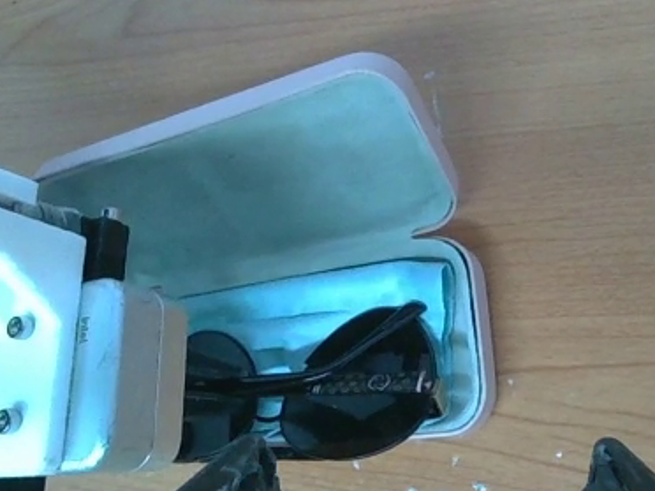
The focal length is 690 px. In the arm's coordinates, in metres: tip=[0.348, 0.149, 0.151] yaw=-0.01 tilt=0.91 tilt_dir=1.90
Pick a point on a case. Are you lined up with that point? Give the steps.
Case: at (310, 175)
Going straight down, the gripper lands at: (608, 472)
Gap right in the picture ≈ -0.085 m
Gap up in the picture ≈ 0.099 m
Picture right, in the arm's axes = (cos(yaw), sin(yaw)) = (cos(-0.01), sin(-0.01)) = (1.000, -0.010)
Picture up, in the arm's axes = (-sin(yaw), cos(yaw)) = (0.010, 1.000)
Move = gap right × picture right + gap up × picture up = -0.085 × (1.000, -0.010) + 0.099 × (0.010, 1.000) = (-0.084, 0.100) m
Target = tip + move = (0.348, 0.149) + (-0.084, 0.100) = (0.264, 0.249) m
Distance to move = √((-0.084)² + 0.100²) = 0.131 m
Lined up (within 0.02 m)? 0.131 ≥ 0.02, so no
